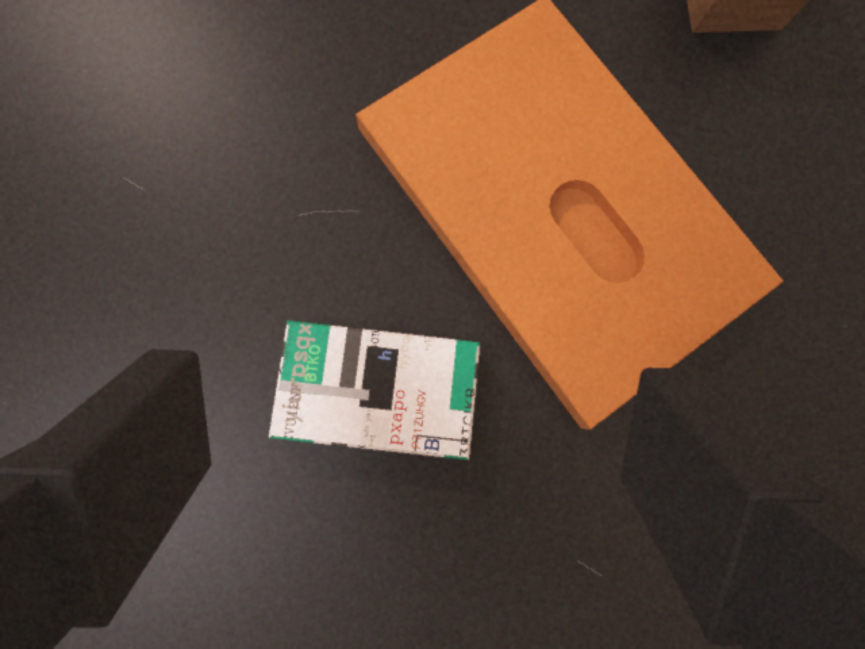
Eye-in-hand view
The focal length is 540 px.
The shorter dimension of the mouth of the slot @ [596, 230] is 1.9 centimetres.
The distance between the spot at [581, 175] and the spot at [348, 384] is 10.2 centimetres.
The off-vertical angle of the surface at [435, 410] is 90°.
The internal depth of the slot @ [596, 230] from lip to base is 0.7 centimetres.
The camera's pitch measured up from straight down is 10°.
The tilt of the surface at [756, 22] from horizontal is 90°.
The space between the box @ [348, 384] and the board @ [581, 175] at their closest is 1.3 centimetres.
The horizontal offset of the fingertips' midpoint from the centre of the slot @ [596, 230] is 8.4 centimetres.
